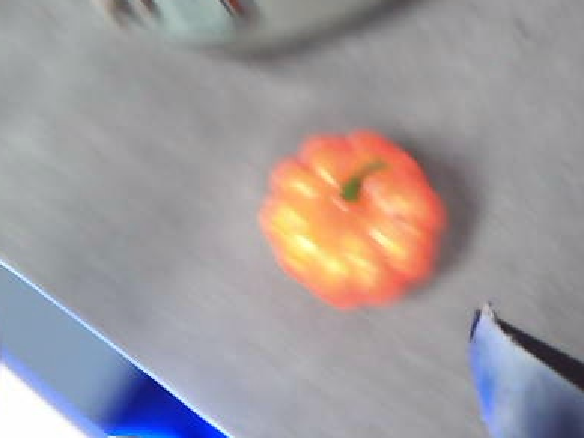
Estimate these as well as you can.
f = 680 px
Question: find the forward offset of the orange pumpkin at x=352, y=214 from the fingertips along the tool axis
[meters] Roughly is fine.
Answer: Something like 0.16 m.

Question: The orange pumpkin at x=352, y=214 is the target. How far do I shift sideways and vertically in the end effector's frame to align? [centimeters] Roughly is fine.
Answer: Shift 5 cm right and 4 cm down.

